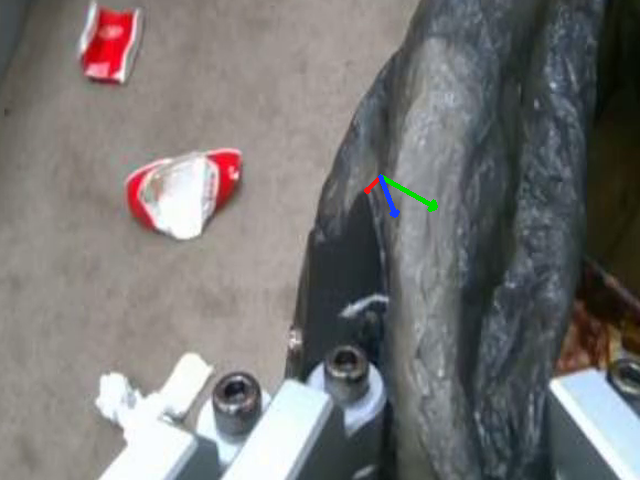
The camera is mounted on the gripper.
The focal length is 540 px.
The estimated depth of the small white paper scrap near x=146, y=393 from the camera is 591 millimetres.
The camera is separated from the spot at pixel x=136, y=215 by 736 millimetres.
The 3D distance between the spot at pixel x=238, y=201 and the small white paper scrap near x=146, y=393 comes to 238 millimetres.
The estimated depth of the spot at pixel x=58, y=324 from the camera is 649 millimetres.
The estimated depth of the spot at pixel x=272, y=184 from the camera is 756 millimetres.
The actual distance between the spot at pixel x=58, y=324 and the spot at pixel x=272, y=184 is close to 303 millimetres.
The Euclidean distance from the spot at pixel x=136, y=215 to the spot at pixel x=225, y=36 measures 356 millimetres.
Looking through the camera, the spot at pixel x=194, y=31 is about 990 millimetres away.
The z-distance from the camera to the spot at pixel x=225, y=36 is 976 millimetres.
